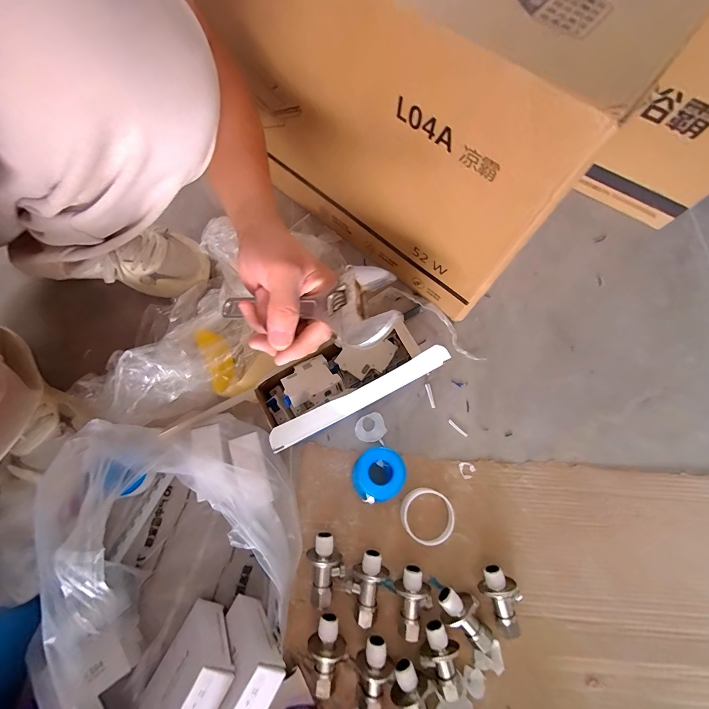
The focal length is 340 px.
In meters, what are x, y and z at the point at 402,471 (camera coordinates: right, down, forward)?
(0.062, 0.150, 0.432)

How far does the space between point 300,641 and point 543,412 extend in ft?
1.444

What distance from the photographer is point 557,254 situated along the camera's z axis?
55.2 centimetres

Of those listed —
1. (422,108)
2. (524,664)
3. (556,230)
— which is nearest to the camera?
(422,108)

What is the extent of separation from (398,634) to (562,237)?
2.073ft

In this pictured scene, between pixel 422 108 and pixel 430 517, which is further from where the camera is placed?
pixel 430 517

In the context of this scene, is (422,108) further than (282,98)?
No

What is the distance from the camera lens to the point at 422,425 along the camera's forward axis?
489 mm

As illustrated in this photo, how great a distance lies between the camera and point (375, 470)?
0.460 metres

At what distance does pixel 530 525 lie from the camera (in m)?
0.451

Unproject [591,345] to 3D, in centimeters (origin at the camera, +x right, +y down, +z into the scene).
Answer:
(36.0, -1.3, 51.0)

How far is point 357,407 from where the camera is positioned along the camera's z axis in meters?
0.357

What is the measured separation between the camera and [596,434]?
49.0 centimetres

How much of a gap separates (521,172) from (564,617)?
20.52 inches

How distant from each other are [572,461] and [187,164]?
0.566 m

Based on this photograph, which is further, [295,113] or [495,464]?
[495,464]

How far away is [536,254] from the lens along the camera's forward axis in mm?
553

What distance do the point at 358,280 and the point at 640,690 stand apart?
59.1cm

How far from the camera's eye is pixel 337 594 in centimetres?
43.6

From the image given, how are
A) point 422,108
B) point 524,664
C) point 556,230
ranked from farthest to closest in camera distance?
point 556,230 > point 524,664 > point 422,108

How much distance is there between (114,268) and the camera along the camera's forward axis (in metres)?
0.477

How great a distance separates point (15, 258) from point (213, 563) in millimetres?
417

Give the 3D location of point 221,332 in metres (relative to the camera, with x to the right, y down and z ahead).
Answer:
(-0.200, -0.033, 0.506)
